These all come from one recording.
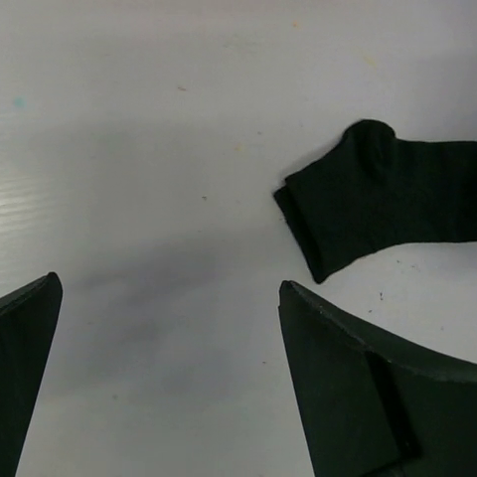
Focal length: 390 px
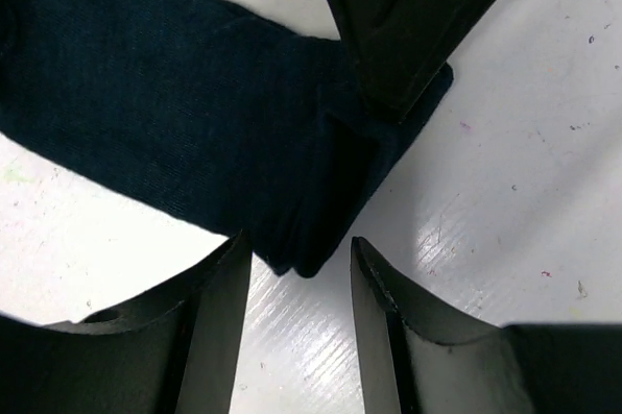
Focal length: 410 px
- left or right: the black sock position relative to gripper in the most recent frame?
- Left
